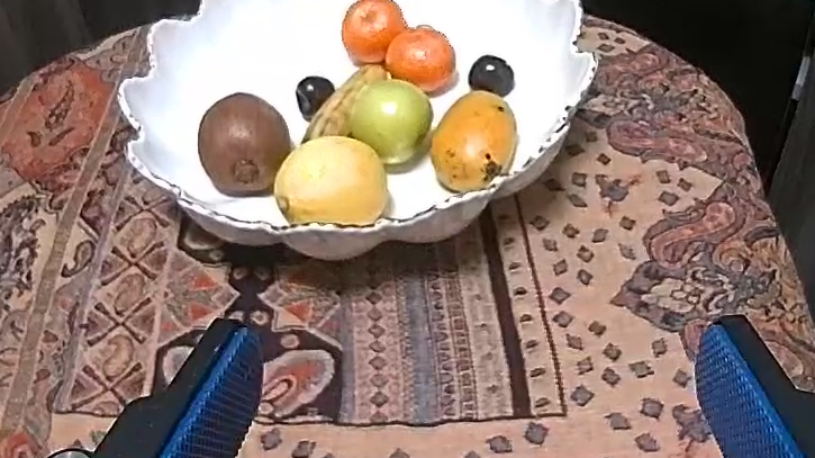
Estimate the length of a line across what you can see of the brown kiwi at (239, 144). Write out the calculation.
True size ≈ 5.7 cm
Edges: (218, 189), (262, 100)
Apparent size = √((262 - 218)² + (189 - 100)²) = 99 px
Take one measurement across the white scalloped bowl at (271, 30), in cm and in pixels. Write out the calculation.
True size ≈ 27.1 cm
Edges: (130, 140), (579, 50)
Apparent size = √((579 - 130)² + (140 - 50)²) = 458 px
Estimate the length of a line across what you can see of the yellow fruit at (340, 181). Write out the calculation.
True size ≈ 5.7 cm
Edges: (274, 181), (386, 181)
Apparent size = 386 - 274 = 112 px
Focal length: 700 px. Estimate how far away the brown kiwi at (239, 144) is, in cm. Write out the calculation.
Distance from the camera = focal length · true size / apparent size = 700 · 5.7 / 99 = 40.3 cm
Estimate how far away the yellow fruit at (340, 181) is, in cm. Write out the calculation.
Distance from the camera = focal length · true size / apparent size = 700 · 5.7 / 112 = 35.6 cm
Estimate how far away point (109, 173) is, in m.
0.426
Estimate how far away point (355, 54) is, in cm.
48.0
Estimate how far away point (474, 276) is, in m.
0.361
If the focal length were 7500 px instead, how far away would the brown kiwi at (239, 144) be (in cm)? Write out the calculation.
Distance from the camera = focal length · true size / apparent size = 7500 · 5.7 / 99 = 431.8 cm
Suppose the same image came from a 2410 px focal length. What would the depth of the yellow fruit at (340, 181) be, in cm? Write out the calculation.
Distance from the camera = focal length · true size / apparent size = 2410 · 5.7 / 112 = 122.7 cm
